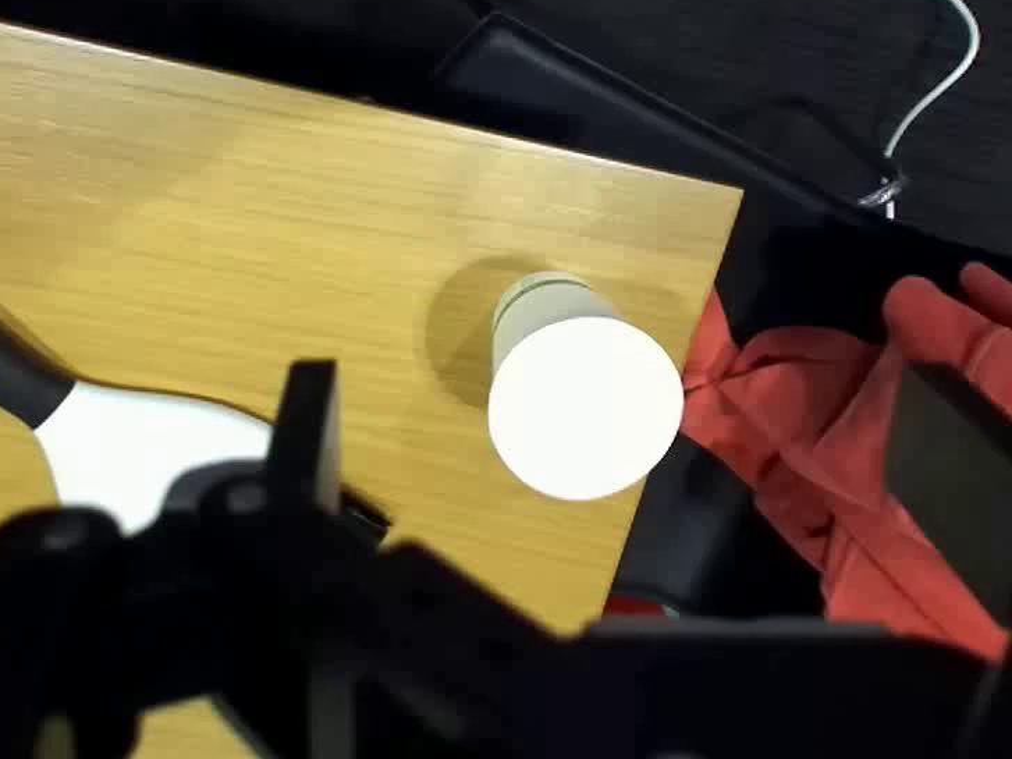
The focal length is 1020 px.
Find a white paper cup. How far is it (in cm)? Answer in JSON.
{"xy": [583, 405], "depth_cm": 46.6}
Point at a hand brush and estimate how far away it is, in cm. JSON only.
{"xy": [127, 443], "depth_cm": 54.8}
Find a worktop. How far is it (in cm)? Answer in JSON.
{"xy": [245, 227], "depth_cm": 53.3}
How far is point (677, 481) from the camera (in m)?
0.920
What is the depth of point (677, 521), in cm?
93.3
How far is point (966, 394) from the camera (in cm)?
14.3
